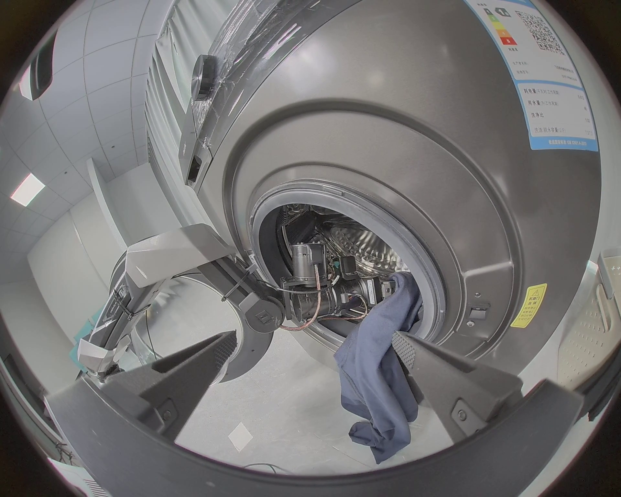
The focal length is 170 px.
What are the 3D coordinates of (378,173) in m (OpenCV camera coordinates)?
(0.050, -0.055, 0.113)

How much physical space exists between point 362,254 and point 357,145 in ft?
1.581

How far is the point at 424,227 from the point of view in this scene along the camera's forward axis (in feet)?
0.373

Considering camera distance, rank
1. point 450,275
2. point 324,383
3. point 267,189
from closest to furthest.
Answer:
point 450,275, point 267,189, point 324,383

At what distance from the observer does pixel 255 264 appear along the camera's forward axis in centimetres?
36.6

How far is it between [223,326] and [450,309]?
1.450ft

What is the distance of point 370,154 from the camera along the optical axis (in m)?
0.107

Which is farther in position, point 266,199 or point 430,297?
point 266,199

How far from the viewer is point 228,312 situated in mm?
357

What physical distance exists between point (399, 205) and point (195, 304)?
0.424 meters

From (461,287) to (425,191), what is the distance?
9.3 centimetres

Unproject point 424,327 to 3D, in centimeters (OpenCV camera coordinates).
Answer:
(13.3, 9.3, 16.1)

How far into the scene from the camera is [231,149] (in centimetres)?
17.8

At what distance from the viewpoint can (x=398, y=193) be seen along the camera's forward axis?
0.113 meters

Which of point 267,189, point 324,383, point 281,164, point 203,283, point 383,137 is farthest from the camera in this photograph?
point 324,383

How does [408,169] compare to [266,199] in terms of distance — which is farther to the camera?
[266,199]

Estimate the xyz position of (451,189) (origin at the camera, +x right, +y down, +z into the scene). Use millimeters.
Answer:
(90, -37, 85)

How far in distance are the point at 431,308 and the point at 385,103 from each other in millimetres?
178

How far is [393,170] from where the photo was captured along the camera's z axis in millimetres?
104

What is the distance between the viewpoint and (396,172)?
0.104 metres

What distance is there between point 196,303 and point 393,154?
1.423 ft

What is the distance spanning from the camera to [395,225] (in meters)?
0.123

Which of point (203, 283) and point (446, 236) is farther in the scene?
point (203, 283)
